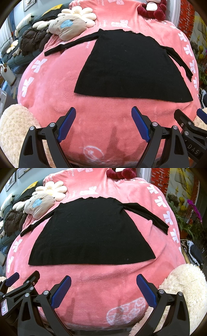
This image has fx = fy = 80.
1. From the camera's point of view, which is nearer: the spot at pixel [94, 285] or the spot at pixel [65, 243]?
1: the spot at pixel [94, 285]
2: the spot at pixel [65, 243]
1
2. Measure the straight-line distance from the spot at pixel [101, 184] to the spot at pixel [73, 293].
1: 2448mm
2: 1142mm
3: 532mm
2
3. how far is the spot at pixel [44, 230] from the spot at pixel [65, 243] in real life
1: 54mm
2: 108mm
3: 76mm
4: 153mm
4
4. Compare the depth of the spot at pixel [101, 184] and the spot at pixel [44, 230]. Which is farther?
1: the spot at pixel [101, 184]
2: the spot at pixel [44, 230]
1
5. Depth estimate for the spot at pixel [73, 293], please.
1: 1378mm
2: 326mm
3: 671mm
4: 159mm
4
